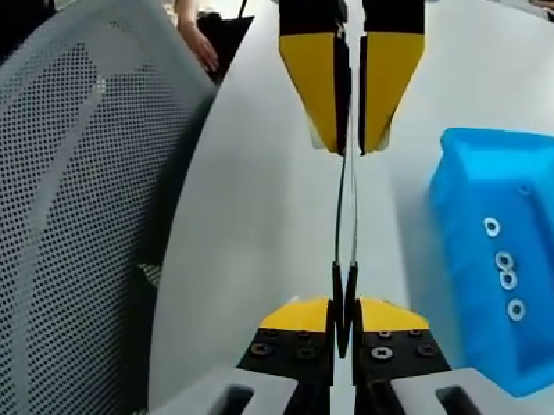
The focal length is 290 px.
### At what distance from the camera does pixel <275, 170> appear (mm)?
224

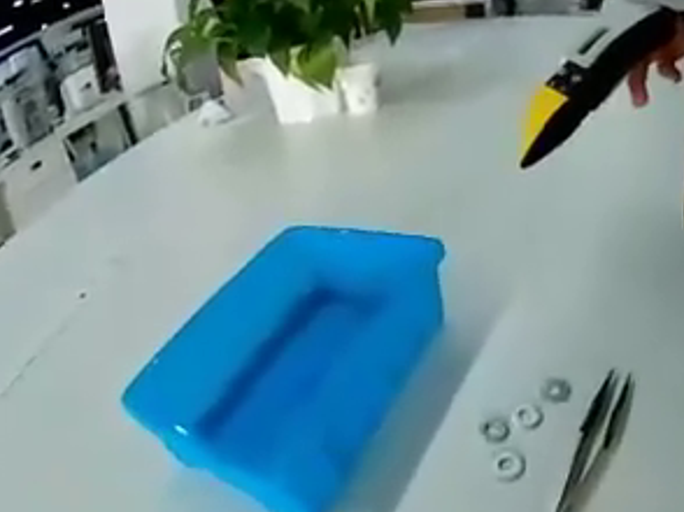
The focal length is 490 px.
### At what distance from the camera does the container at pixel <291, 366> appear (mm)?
294

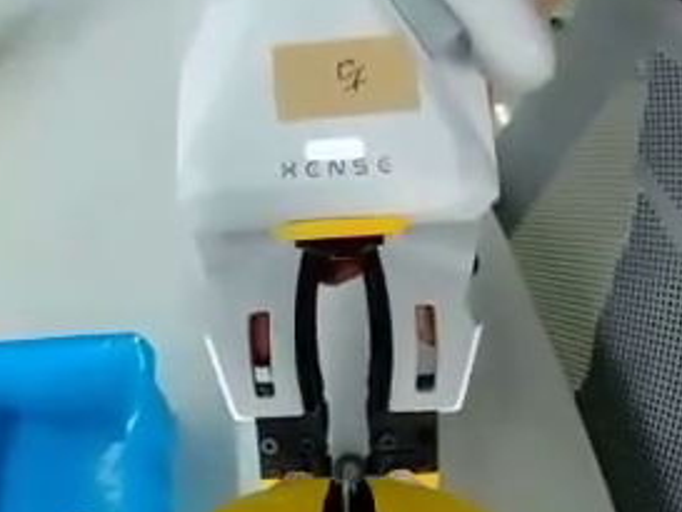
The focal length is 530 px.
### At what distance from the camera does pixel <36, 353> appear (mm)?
195

